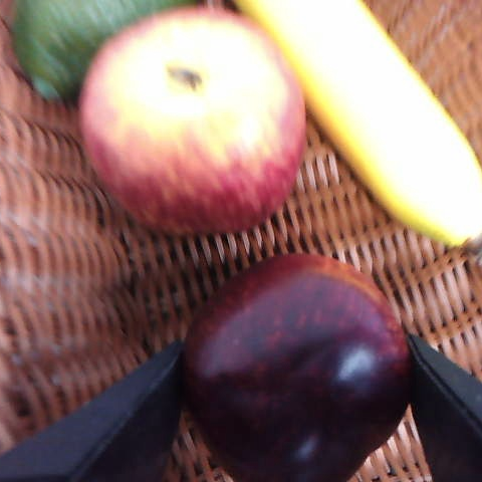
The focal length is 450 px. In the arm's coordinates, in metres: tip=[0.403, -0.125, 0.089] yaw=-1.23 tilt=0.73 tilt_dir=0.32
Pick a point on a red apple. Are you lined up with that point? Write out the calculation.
Red apple: at (193, 110)
Spot straight below the gripper: (301, 351)
Offset right in the image ≈ -0.029 m
Offset up in the image ≈ 0.062 m
Image right, in the arm's axes = (cos(yaw), sin(yaw)) = (cos(-1.23), sin(-1.23)) = (0.334, -0.942)
Image up, in the arm's axes = (-sin(yaw), cos(yaw)) = (0.942, 0.334)
Move = offset right · image right + offset up · image up = -0.029 · (0.334, -0.942) + 0.062 · (0.942, 0.334) = (0.049, 0.048) m
Goal = tip + move = (0.403, -0.125) + (0.049, 0.048) = (0.452, -0.077) m
Length of the move = √(0.049² + 0.048²) = 0.069 m
Lined up (within 0.02 m)? 0.069 ≥ 0.02, so no
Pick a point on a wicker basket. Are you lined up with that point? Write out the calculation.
Wicker basket: at (81, 291)
Spot straight below the gripper: (301, 351)
Offset right in the image ≈ -0.071 m
Offset up in the image ≈ 0.023 m
Image right, in the arm's axes = (cos(yaw), sin(yaw)) = (cos(-1.23), sin(-1.23)) = (0.334, -0.942)
Image up, in the arm's axes = (-sin(yaw), cos(yaw)) = (0.942, 0.334)
Move = offset right · image right + offset up · image up = -0.071 · (0.334, -0.942) + 0.023 · (0.942, 0.334) = (-0.002, 0.075) m
Goal = tip + move = (0.403, -0.125) + (-0.002, 0.075) = (0.401, -0.050) m
Length of the move = √((-0.002)² + 0.075²) = 0.075 m
Lined up (within 0.02 m)? 0.075 ≥ 0.02, so no
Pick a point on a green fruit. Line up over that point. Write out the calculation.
Green fruit: at (59, 34)
Spot straight below the gripper: (301, 351)
Offset right in the image ≈ -0.081 m
Offset up in the image ≈ 0.106 m
Image right, in the arm's axes = (cos(yaw), sin(yaw)) = (cos(-1.23), sin(-1.23)) = (0.334, -0.942)
Image up, in the arm's axes = (-sin(yaw), cos(yaw)) = (0.942, 0.334)
Move = offset right · image right + offset up · image up = -0.081 · (0.334, -0.942) + 0.106 · (0.942, 0.334) = (0.073, 0.112) m
Goal = tip + move = (0.403, -0.125) + (0.073, 0.112) = (0.476, -0.013) m
Length of the move = √(0.073² + 0.112²) = 0.134 m
Lined up to begin with (within 0.02 m)? 0.134 ≥ 0.02, so no
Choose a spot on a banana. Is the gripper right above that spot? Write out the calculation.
Banana: at (369, 99)
Spot straight below the gripper: (301, 351)
Offset right in the image ≈ 0.025 m
Offset up in the image ≈ 0.088 m
Image right, in the arm's axes = (cos(yaw), sin(yaw)) = (cos(-1.23), sin(-1.23)) = (0.334, -0.942)
Image up, in the arm's axes = (-sin(yaw), cos(yaw)) = (0.942, 0.334)
Move = offset right · image right + offset up · image up = 0.025 · (0.334, -0.942) + 0.088 · (0.942, 0.334) = (0.091, 0.006) m
Goal = tip + move = (0.403, -0.125) + (0.091, 0.006) = (0.494, -0.119) m
Length of the move = √(0.091² + 0.006²) = 0.091 m
Lined up (within 0.02 m)? 0.091 ≥ 0.02, so no
